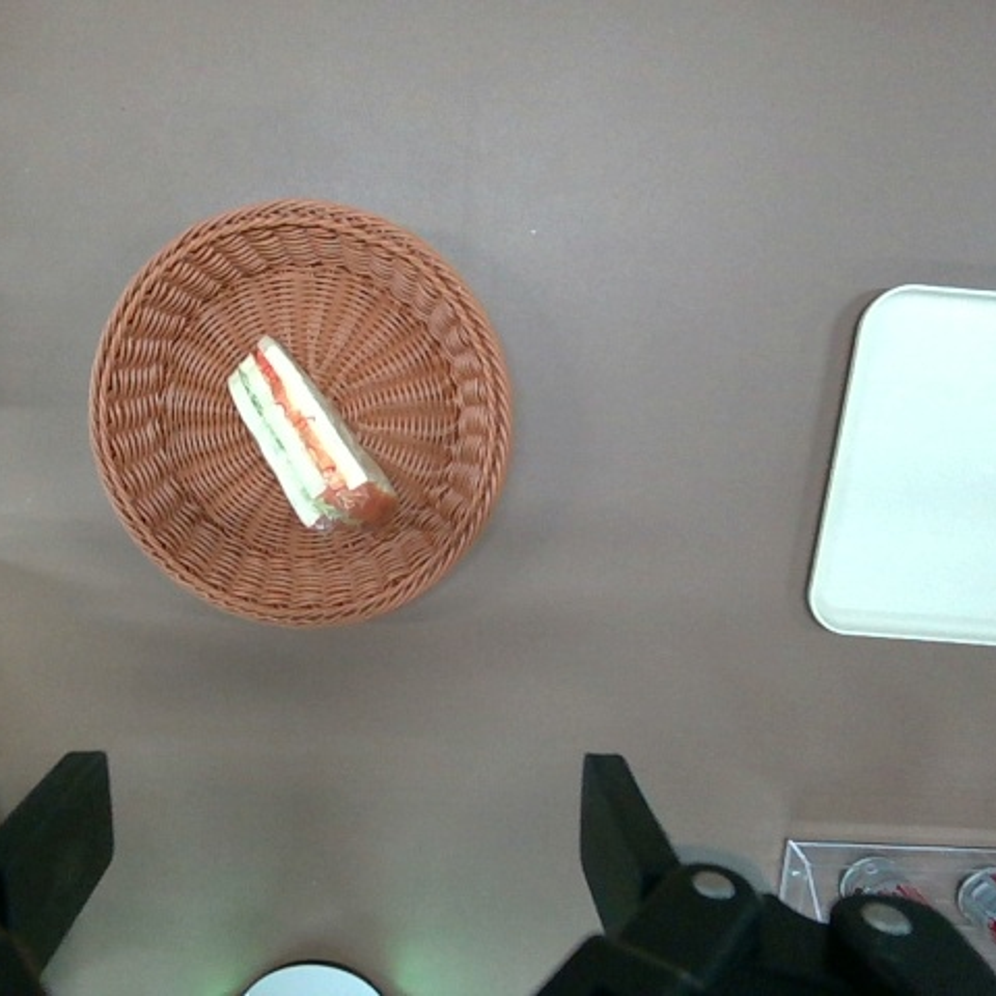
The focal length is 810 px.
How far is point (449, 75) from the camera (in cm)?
55.9
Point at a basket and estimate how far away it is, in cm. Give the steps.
Position in the image: (160, 416)
Edges: (300, 200), (300, 625)
Size in the image = 625 - 200 = 425 px
Physical size ≈ 29.3 cm
Depth = focal length × physical size / size in the image = 810 × 29.3 / 425 = 55.8 cm
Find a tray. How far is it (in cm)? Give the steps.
Position in the image: (957, 467)
Edges: (937, 640), (964, 288)
Size in the image = √((964 - 937)² + (640 - 288)²) = 353 px
Physical size ≈ 26.8 cm
Depth = focal length × physical size / size in the image = 810 × 26.8 / 353 = 61.5 cm
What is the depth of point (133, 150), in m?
0.57
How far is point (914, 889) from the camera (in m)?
0.67
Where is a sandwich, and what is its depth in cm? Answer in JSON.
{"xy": [308, 436], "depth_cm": 51.6}
